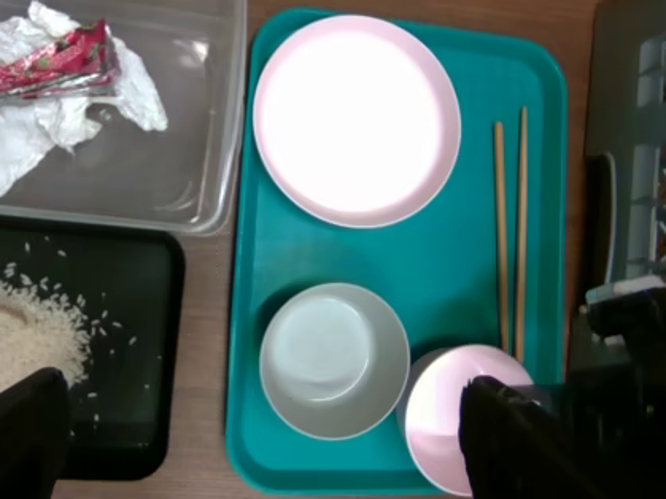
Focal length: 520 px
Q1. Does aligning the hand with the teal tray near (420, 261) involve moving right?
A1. Yes

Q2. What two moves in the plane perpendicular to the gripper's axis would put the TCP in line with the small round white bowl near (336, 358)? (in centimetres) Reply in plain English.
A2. It's 5.7 centimeters to the right and 23.5 centimeters down in the gripper's frame.

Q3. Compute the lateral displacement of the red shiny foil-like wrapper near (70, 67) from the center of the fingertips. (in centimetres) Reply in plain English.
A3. 15.0 centimeters to the left or so.

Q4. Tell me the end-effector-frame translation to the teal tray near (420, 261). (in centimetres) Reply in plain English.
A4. The fingertips will meet the teal tray near (420, 261) after a gripper-frame move of 13.6 centimeters to the right, 17.2 centimeters down and 33.2 centimeters forward.

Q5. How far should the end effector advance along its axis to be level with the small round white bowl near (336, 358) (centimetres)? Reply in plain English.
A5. 27.5 centimeters along the approach axis.

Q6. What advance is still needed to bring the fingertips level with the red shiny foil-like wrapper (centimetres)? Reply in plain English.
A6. Roughly 32.4 centimeters ahead of the tips.

